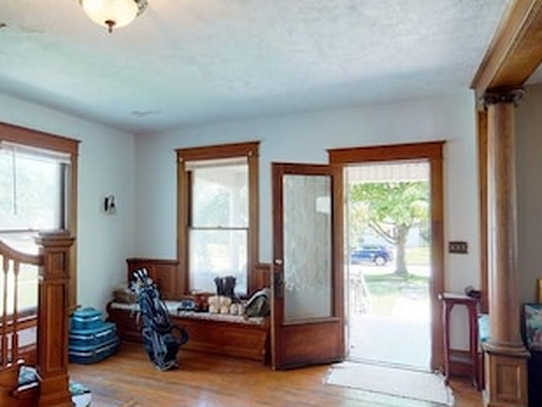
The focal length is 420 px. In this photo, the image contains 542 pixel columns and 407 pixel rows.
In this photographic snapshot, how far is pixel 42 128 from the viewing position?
422 centimetres

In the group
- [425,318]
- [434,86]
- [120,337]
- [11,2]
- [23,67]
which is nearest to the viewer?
[11,2]

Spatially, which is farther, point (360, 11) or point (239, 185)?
point (239, 185)

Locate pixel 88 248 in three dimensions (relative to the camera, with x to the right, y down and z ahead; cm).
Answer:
(-220, 53, 478)

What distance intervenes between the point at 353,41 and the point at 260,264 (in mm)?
2764

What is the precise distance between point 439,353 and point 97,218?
4.00 metres

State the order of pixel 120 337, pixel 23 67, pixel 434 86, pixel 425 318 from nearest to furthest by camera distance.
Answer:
pixel 23 67 → pixel 434 86 → pixel 120 337 → pixel 425 318

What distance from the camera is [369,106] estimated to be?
4.74 m

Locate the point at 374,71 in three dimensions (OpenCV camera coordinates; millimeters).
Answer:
(807, -1089, 3689)

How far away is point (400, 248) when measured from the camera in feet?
28.7

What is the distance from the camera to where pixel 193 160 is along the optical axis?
5315 millimetres

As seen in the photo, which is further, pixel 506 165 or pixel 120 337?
pixel 120 337

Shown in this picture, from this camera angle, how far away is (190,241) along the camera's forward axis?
5344 mm

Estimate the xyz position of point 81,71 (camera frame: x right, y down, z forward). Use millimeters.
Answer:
(-1572, -1084, 3302)

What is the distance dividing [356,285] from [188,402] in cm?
442

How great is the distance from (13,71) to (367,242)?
23.9 ft

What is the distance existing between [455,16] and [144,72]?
7.34 ft

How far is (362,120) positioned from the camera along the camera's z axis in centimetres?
475

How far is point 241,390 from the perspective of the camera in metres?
3.66

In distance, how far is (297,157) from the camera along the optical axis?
493cm

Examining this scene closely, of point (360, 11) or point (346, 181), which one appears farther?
point (346, 181)

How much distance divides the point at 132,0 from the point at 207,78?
5.57ft

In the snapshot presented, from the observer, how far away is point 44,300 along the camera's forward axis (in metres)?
2.72
